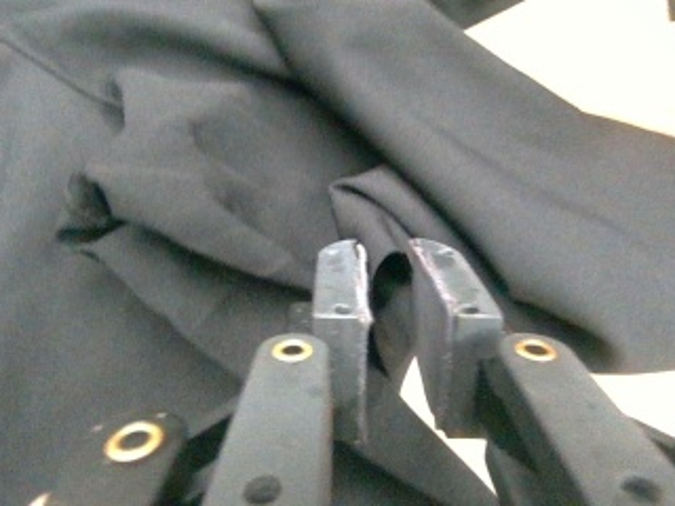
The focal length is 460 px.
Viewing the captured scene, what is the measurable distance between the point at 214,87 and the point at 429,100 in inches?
2.49

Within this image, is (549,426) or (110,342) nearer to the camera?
(549,426)

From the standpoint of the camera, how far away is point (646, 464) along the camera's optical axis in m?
0.05

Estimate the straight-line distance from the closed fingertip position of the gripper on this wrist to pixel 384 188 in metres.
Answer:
0.03

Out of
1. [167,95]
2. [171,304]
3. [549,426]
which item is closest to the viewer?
[549,426]

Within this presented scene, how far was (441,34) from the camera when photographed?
13.5cm

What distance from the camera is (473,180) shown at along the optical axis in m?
0.12

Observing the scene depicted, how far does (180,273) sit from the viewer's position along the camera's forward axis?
0.322 ft

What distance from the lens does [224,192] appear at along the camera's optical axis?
115 mm

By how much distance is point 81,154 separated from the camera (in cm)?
12.1

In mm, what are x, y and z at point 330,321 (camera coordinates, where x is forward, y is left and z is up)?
(73, 1, -11)

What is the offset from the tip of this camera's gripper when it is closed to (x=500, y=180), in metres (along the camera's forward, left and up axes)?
(0.011, -0.035, 0.027)

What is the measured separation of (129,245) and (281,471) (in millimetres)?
70

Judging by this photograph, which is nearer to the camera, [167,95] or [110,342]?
[110,342]

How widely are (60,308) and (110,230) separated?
0.064 ft

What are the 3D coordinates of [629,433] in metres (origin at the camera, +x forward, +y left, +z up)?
(0.051, -0.033, -0.020)

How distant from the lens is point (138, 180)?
0.10m

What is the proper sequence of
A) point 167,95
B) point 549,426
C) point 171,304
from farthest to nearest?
point 167,95
point 171,304
point 549,426

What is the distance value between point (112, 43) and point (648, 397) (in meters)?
0.17

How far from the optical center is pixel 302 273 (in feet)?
0.35

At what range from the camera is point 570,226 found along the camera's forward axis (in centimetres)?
12.2

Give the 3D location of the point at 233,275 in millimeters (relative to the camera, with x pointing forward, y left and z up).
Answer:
(102, 23, -5)

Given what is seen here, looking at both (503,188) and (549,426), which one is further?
(503,188)

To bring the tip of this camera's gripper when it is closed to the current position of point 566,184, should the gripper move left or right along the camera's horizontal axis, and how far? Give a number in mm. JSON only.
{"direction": "right", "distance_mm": 55}

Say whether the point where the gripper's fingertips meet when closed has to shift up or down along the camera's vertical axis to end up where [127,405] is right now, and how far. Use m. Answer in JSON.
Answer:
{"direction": "down", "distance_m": 0.023}

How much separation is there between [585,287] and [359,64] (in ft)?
0.28
